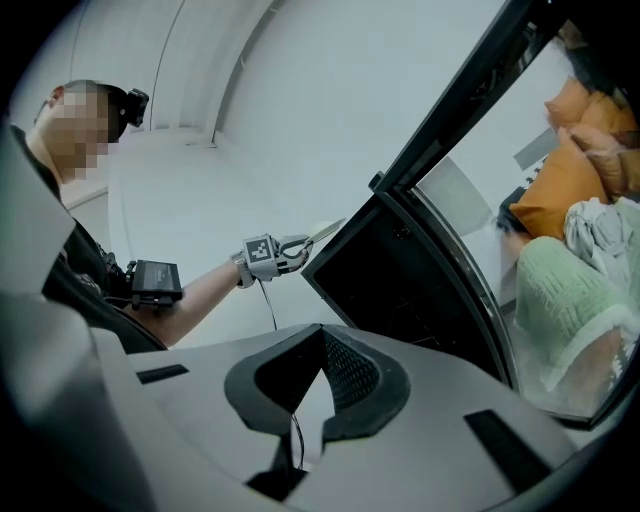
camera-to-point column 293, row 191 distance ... 94.3 centimetres
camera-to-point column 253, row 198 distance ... 105.4 centimetres
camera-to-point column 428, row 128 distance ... 10.7 centimetres
